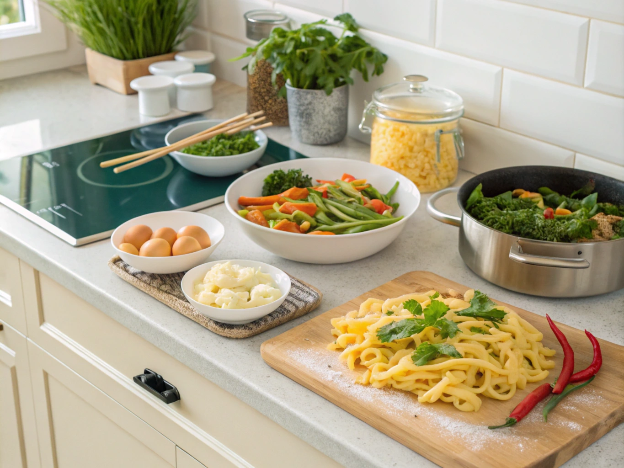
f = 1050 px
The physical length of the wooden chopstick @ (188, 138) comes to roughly 1 ft.
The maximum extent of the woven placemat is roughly 1 ft.
